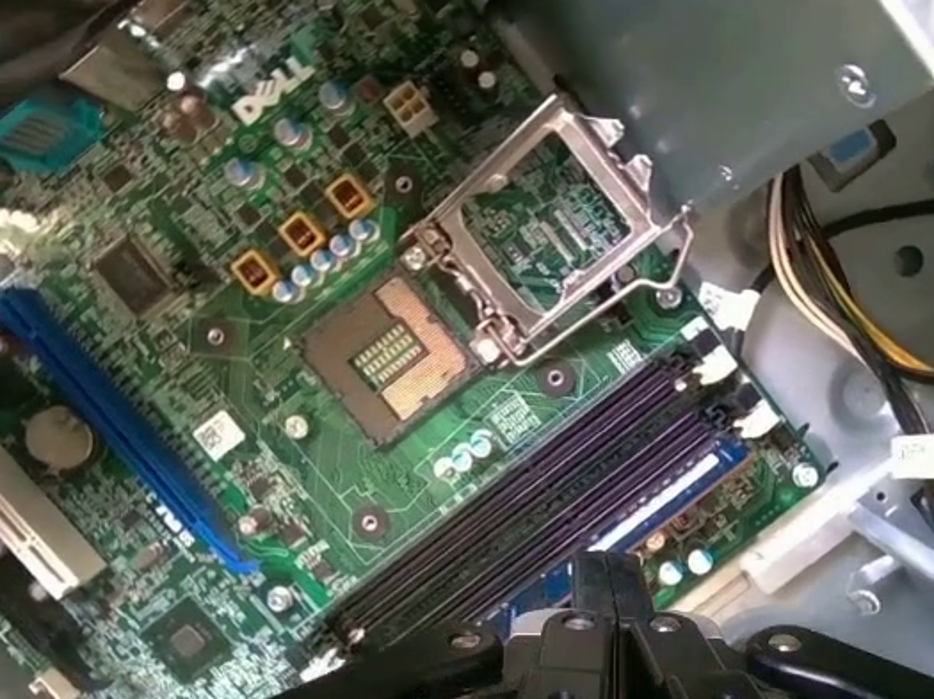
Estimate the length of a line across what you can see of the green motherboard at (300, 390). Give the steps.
True size: about 15.6 cm
Opposite edges: (87, 153), (428, 531)
Apparent size = sqrt((428 - 87)^2 + (531 - 153)^2) = 509 px
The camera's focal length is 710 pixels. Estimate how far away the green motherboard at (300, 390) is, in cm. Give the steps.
Depth = focal length * true size / apparent size = 710 * 15.6 / 509 = 21.8 cm
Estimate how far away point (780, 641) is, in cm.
11.0
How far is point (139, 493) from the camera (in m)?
0.222
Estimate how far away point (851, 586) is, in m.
0.218
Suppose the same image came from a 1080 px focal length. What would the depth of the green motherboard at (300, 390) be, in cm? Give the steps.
Depth = focal length * true size / apparent size = 1080 * 15.6 / 509 = 33.1 cm
